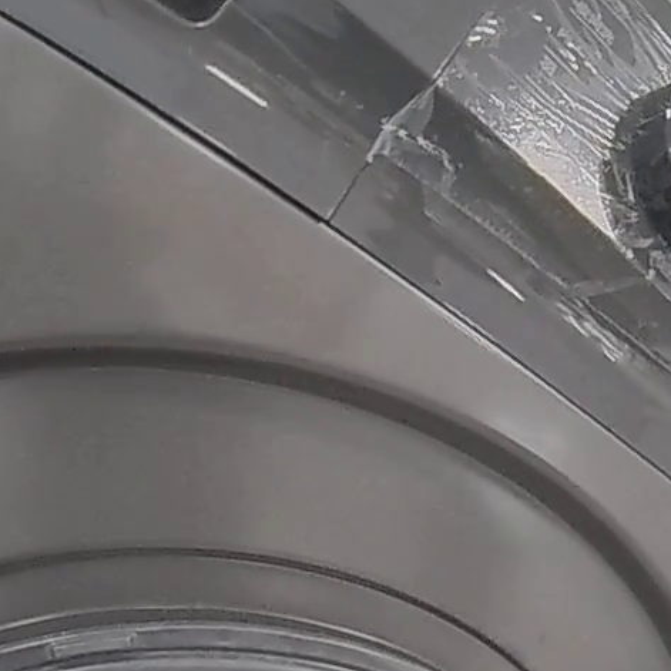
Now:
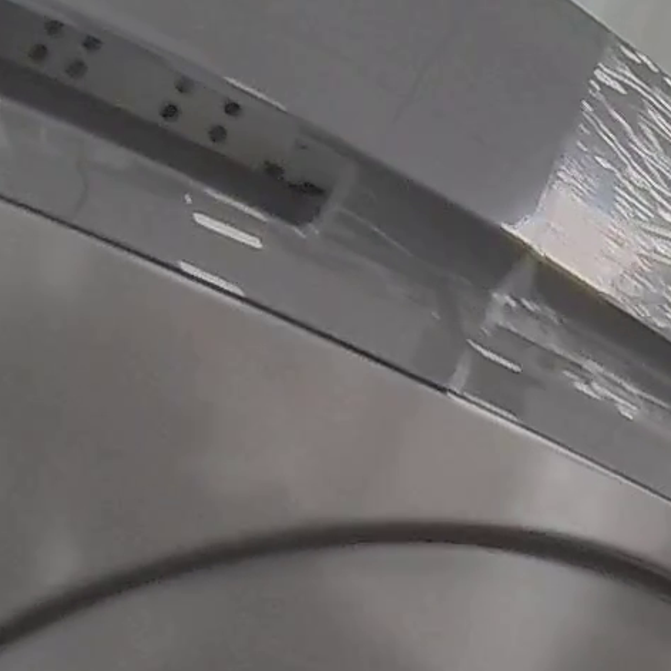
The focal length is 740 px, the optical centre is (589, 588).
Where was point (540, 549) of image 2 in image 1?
[411, 419]
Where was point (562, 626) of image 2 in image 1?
[425, 511]
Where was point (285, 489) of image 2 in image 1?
[141, 298]
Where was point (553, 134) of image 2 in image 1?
out of view
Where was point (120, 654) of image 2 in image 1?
out of view
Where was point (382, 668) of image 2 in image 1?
[222, 517]
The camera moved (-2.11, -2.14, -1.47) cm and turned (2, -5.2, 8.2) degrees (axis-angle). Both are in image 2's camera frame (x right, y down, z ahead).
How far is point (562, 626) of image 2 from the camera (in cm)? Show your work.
In image 1: (425, 511)
Lens distortion: small
With the camera's turn undone = (425, 511) rotated by (-2, 5.2, -8.2) degrees = (487, 557)
Parallax in x = 487 - 562 = -75 px
Pixels from centre = 487 - 589 = -102 px
Depth = (focal length × move right - pixels from centre × move ahead) / parallax = (740 × (-2.11) - (-102) × (-1.47)) / (-75) = (-1561.4 - 149.94) / (-75) = -1711.34 / (-75) = 22.8 cm
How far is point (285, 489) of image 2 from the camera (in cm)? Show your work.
In image 1: (141, 298)
Lens distortion: too large to triangulate
Estimated depth ≈ 16.6 cm
